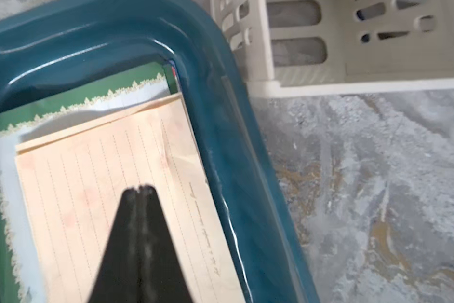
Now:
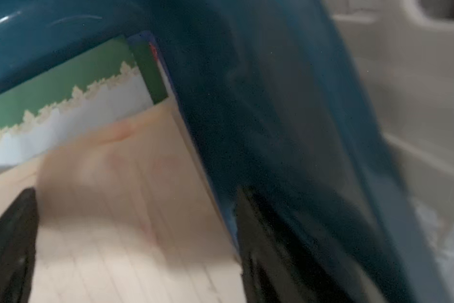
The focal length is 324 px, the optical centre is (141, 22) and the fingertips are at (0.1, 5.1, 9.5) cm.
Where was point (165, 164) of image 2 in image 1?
[175, 125]
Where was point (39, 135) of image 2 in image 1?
[114, 102]
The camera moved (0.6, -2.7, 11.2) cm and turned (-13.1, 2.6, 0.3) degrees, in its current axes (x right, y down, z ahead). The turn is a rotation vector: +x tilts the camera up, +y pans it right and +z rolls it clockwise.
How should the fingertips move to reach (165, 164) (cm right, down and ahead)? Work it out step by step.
In image 1: (175, 125)
Lens distortion: small
With the camera's turn undone = (175, 125) rotated by (13.1, -2.6, -0.3) degrees = (159, 47)
Parallax in y = 47 - 164 = -117 px
Pixels from centre = 47 - 22 = 25 px
Depth = (focal length × move down - pixels from centre × move ahead) / parallax = (324 × (-2.7) - 25 × 11.2) / (-117) = (-874.8 - 280) / (-117) = -1154.8 / (-117) = 9.9 cm
Right of the camera ≈ 0.7 cm
Down from the camera ≈ 4.1 cm
From the fingertips = (right, down, depth) - fingertips = (0.7, 4.1, 9.9) - (0.1, 5.1, 9.5) = (0.6, -1.0, 0.4) cm
Between the fingers? maybe
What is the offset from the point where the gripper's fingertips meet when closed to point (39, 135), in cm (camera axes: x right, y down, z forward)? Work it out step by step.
In image 1: (114, 102)
Lens distortion: small
With the camera's turn undone = (114, 102) rotated by (13.1, -2.6, -0.3) degrees = (100, 27)
Parallax in y = 27 - 135 = -108 px
Pixels from centre = 27 - 22 = 5 px
Depth = (focal length × move down - pixels from centre × move ahead) / parallax = (324 × (-2.7) - 5 × 11.2) / (-108) = (-874.8 - 56) / (-108) = -930.8 / (-108) = 8.6 cm
Right of the camera ≈ -2.7 cm
Down from the camera ≈ 2.8 cm
From the fingertips = (right, down, depth) - fingertips = (-2.7, 2.8, 8.6) - (0.1, 5.1, 9.5) = (-2.8, -2.3, -0.9) cm
Between the fingers? no
